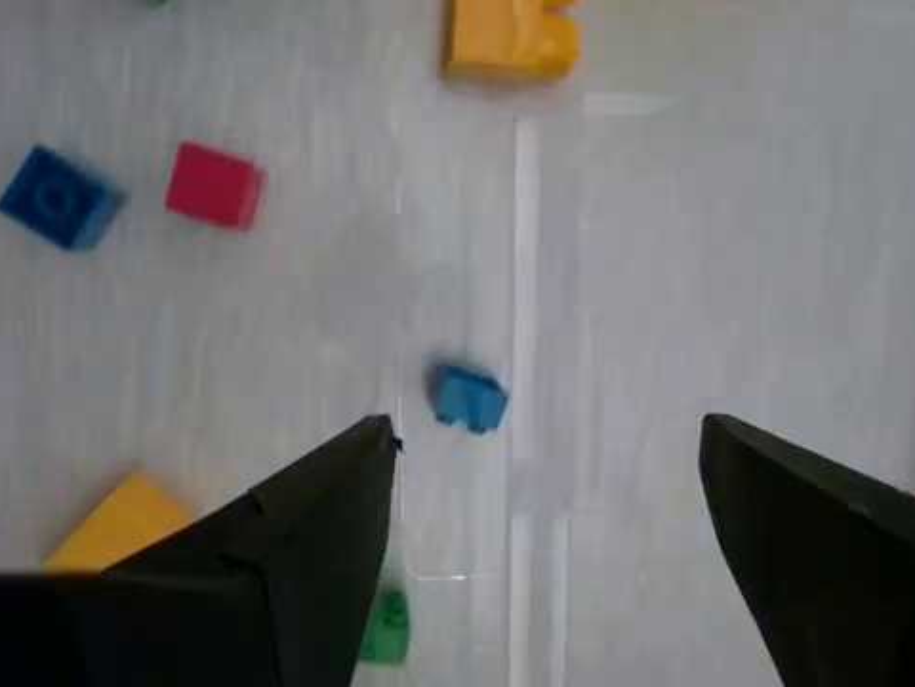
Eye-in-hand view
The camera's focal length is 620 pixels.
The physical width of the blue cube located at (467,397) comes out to 1 inch.
